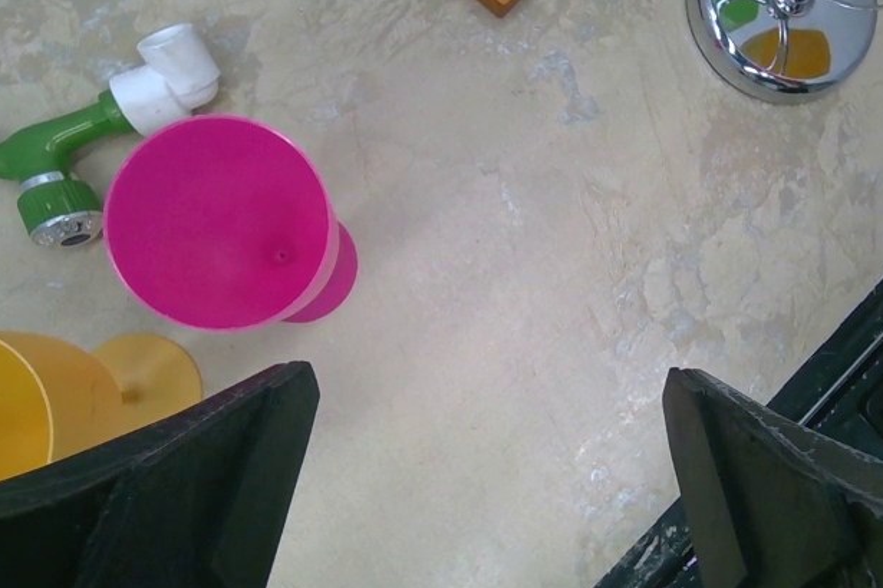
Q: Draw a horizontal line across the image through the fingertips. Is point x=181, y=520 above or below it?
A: Point x=181, y=520 appears below the fingertips in the image.
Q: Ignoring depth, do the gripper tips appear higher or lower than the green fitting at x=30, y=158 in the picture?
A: In the picture, the gripper tips appear lower than the green fitting at x=30, y=158.
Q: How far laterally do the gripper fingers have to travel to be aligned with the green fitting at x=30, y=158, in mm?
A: From here, 272 millimeters to the left.
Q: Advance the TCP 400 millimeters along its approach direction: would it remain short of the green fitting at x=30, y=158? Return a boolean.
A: False
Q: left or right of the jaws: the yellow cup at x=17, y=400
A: Left.
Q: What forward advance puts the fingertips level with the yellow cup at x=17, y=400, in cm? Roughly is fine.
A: 7 centimeters in the pointing direction.
